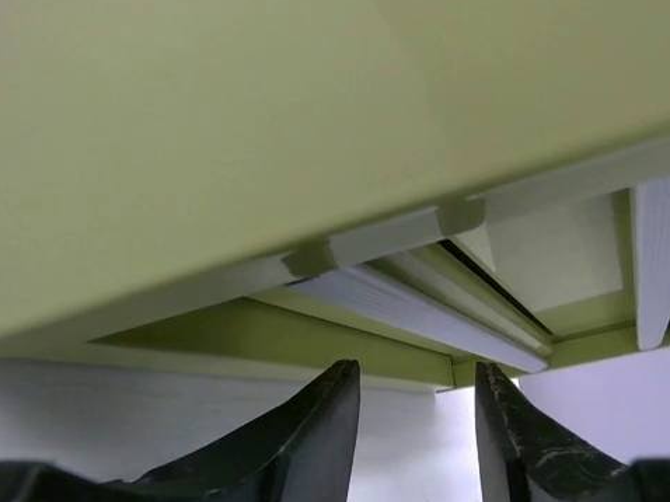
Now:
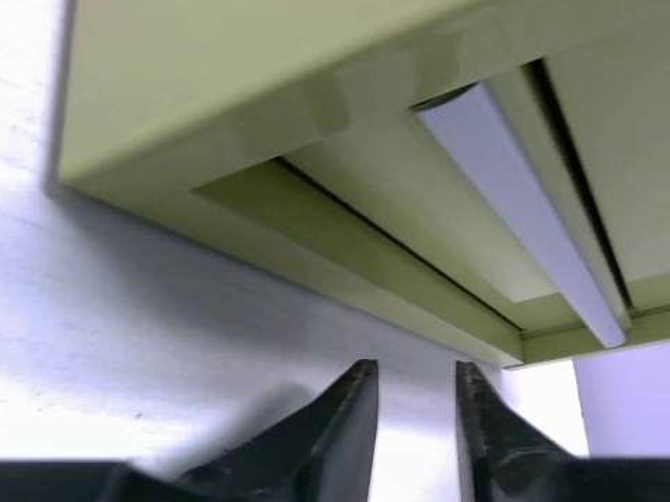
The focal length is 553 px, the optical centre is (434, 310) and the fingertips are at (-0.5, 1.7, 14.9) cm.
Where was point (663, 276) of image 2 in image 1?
[574, 305]
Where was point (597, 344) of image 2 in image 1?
[520, 370]
